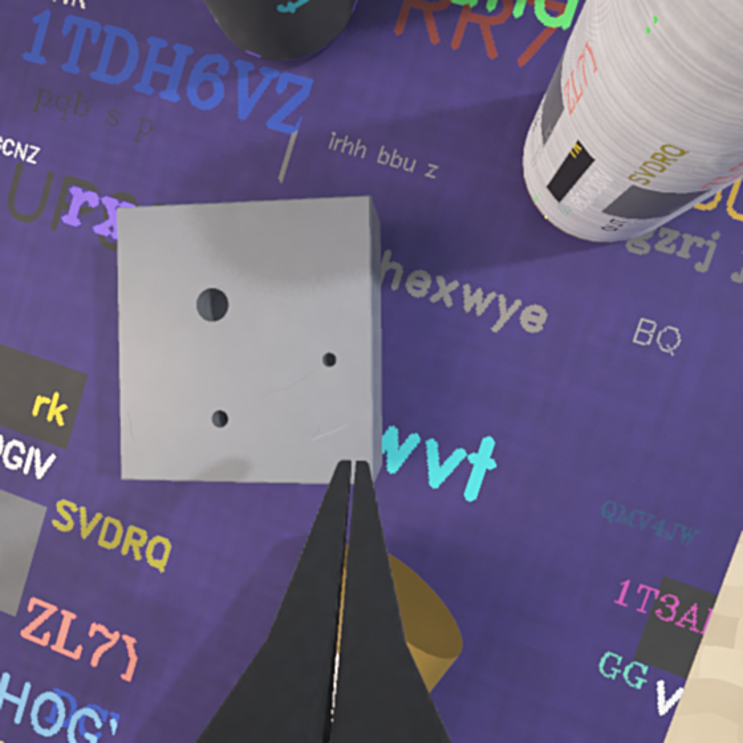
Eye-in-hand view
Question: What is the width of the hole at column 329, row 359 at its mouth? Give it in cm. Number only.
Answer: 0.4

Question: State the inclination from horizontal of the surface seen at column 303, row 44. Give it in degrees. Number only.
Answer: 90

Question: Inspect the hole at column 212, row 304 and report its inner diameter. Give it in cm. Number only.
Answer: 1.0

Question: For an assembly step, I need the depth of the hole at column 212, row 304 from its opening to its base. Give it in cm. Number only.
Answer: 1.1

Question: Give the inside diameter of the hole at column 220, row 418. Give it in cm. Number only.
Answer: 0.5

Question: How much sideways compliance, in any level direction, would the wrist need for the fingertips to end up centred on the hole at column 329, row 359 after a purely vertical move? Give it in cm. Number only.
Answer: 2.6

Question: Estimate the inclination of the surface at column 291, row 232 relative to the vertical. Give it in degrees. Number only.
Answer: 90

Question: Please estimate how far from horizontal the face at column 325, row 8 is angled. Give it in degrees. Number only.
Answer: 90

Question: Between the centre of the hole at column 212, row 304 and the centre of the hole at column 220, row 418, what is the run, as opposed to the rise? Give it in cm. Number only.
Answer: 3.4

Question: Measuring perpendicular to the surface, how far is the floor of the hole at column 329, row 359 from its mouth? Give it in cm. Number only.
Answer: 0.7

